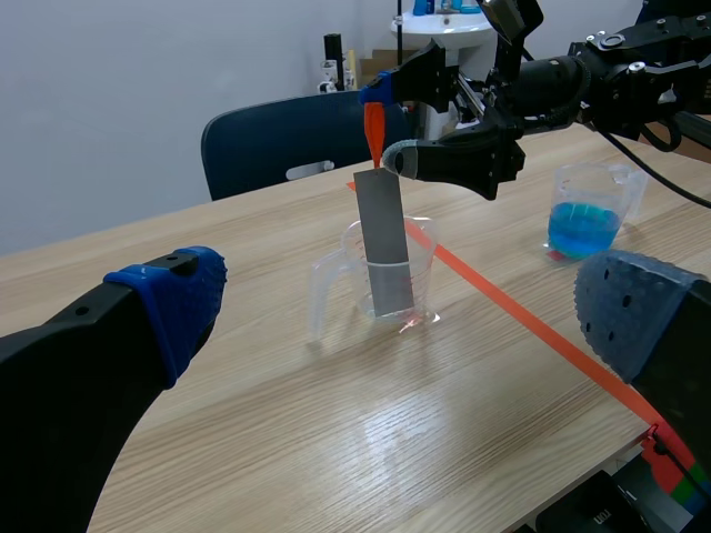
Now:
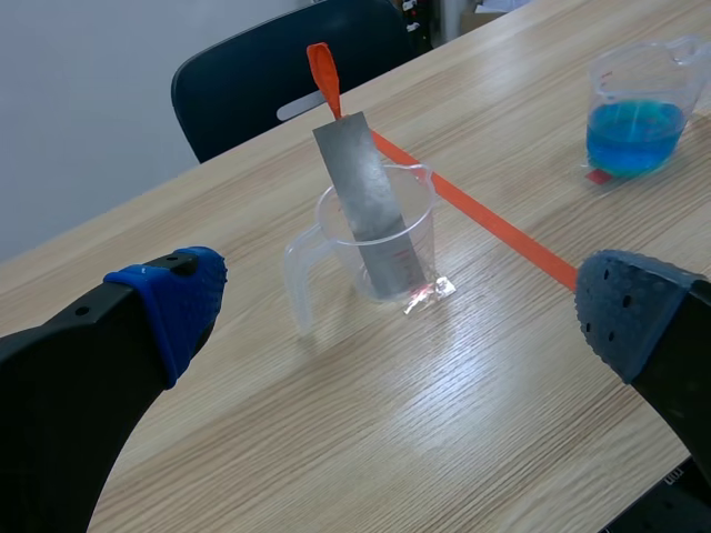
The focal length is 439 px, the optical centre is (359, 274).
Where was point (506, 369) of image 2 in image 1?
[479, 381]
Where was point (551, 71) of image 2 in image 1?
[522, 176]
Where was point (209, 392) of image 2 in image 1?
[223, 376]
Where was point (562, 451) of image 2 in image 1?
[522, 442]
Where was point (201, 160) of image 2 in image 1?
[214, 198]
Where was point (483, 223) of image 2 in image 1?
[465, 276]
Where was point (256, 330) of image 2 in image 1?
[268, 333]
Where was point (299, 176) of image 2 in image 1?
[311, 221]
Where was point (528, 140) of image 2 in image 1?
[503, 222]
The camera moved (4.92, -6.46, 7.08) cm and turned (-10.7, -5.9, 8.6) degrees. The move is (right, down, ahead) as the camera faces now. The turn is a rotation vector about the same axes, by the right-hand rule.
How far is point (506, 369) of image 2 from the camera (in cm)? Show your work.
Same point in image 1: (479, 381)
Lens distortion: small
Without the rotation = (479, 381) rotated by (10.7, 5.9, -8.6) degrees = (534, 277)
Parallax in y = 277 - 369 = -92 px
Pixels from centre = 277 - 274 = 3 px
Depth = (focal length * move down - pixels from centre * move ahead) / parallax = (439 * (-6.46) - 3 * 7.08) / (-92) = (-2835.94 - 21.24) / (-92) = -2857.18 / (-92) = 31.1 cm
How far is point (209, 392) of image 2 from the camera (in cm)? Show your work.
Same point in image 1: (223, 376)
Lens distortion: small
Without the rotation = (223, 376) rotated by (10.7, 5.9, -8.6) degrees = (284, 306)
Parallax in y = 306 - 392 = -86 px
Pixels from centre = 306 - 274 = 32 px
Depth = (focal length * move down - pixels from centre * move ahead) / parallax = (439 * (-6.46) - 32 * 7.08) / (-86) = (-2835.94 - 226.56) / (-86) = -3062.5 / (-86) = 35.6 cm
